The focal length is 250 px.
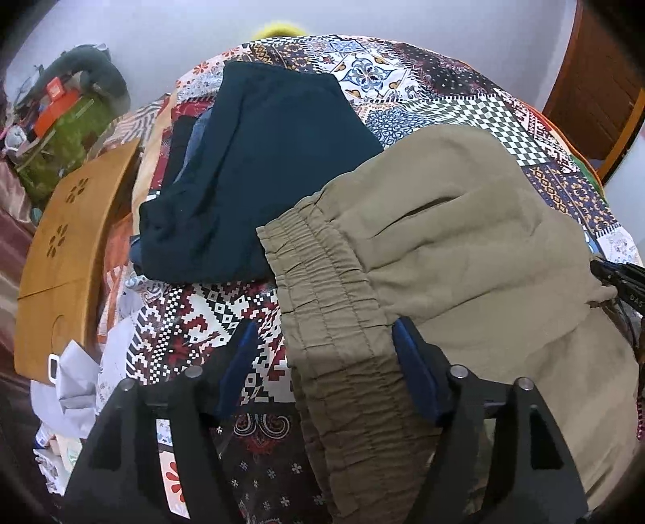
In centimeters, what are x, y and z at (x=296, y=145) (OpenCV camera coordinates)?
(-2.9, -12.1, 24.3)

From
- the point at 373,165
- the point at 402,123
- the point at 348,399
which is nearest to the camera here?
the point at 348,399

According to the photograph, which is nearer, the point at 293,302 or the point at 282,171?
the point at 293,302

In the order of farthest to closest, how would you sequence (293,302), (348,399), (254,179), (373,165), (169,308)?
(254,179)
(169,308)
(373,165)
(293,302)
(348,399)

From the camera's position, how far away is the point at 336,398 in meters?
0.10

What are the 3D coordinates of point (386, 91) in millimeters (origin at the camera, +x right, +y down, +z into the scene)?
(120, -318, 381)

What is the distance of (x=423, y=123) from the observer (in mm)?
255

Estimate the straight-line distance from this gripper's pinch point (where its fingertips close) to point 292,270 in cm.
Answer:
3.4

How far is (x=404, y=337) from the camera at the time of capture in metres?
0.10

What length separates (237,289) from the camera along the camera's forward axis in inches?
9.13

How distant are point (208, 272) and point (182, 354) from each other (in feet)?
0.26

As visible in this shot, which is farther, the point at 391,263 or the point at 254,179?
the point at 254,179

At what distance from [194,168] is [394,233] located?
0.21 m

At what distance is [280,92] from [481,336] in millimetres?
344

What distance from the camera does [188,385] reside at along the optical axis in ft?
0.21

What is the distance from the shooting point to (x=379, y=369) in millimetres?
97

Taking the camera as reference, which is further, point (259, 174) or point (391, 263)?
point (259, 174)

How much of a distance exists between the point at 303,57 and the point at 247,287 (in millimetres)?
479

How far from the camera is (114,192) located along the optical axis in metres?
0.32

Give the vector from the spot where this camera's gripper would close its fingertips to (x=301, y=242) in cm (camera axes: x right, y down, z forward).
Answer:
(-1.3, -4.5, 1.6)

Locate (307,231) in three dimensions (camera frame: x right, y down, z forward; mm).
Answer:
(-10, -17, 150)

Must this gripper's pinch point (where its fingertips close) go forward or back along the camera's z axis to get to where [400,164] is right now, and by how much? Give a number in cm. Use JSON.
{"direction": "forward", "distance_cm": 3.2}

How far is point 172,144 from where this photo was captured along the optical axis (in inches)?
10.70

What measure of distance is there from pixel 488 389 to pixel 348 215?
11.8cm

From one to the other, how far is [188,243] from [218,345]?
0.09 m

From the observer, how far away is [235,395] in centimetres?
7.4

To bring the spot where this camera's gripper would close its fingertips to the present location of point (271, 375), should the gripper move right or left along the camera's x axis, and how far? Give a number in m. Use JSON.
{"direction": "left", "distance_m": 0.031}
